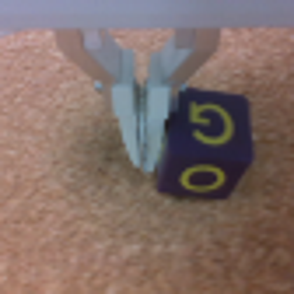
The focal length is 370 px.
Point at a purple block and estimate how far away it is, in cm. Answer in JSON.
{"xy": [204, 148], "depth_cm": 15.8}
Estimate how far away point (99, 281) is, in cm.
16.6
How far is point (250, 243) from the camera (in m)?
0.16
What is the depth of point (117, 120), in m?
0.22
